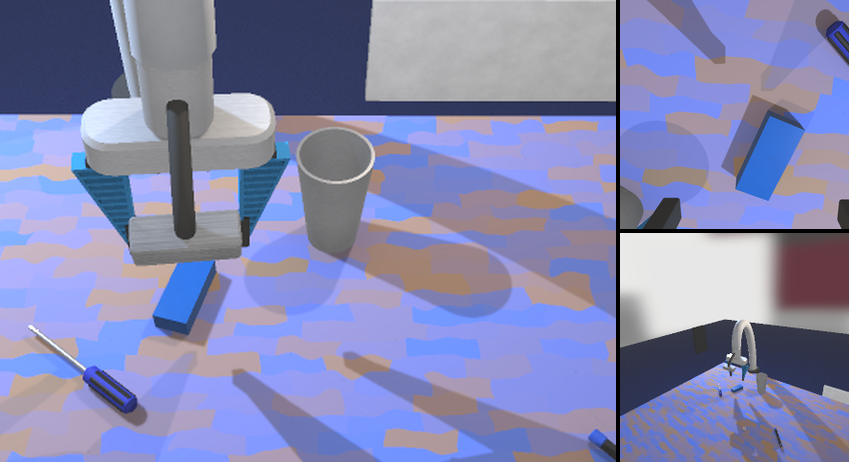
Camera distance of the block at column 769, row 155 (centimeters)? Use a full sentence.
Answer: Looking through the camera, the block at column 769, row 155 is about 18.5 centimeters away.
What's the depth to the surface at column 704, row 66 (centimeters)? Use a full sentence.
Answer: In camera coordinates, the surface at column 704, row 66 has a depth of 18.7 centimeters.
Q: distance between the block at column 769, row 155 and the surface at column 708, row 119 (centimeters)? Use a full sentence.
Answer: The block at column 769, row 155 and the surface at column 708, row 119 are 6.1 centimeters apart.
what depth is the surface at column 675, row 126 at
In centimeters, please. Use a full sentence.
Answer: The distance from the camera to the surface at column 675, row 126 comes out to 20.2 centimeters.
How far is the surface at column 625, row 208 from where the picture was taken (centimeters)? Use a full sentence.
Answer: The depth of the surface at column 625, row 208 is 20.3 centimeters.
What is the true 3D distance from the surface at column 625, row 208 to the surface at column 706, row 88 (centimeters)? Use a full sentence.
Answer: The actual distance between the surface at column 625, row 208 and the surface at column 706, row 88 is close to 12.4 centimeters.
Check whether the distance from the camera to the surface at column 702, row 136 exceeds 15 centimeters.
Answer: Yes.
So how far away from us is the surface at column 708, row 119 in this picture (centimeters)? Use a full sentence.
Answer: The camera sees the surface at column 708, row 119 at a depth of 19.9 centimeters.
